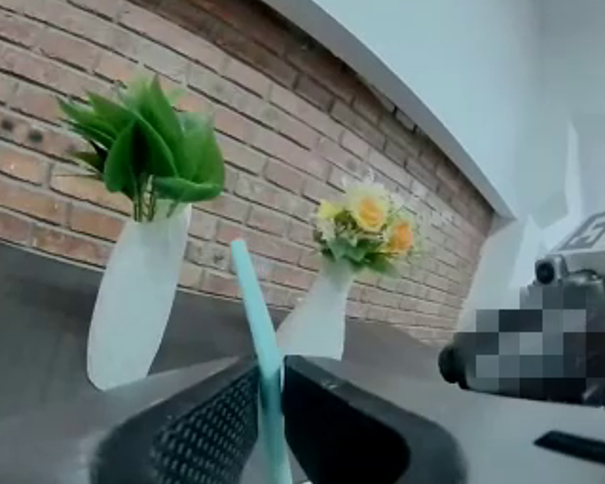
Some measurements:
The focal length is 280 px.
(1) How much distance separates the camera from the point at (29, 48) in cm?
Solution: About 32.2 cm from the camera.
(2) What is the distance between the point at (389, 8) and the point at (476, 279), measured point to point in cm?
Solution: Around 140.1 cm.
(3) Which one is farther, camera-wise: the point at (198, 54) or the point at (279, 37)?
Solution: The point at (279, 37) is more distant.
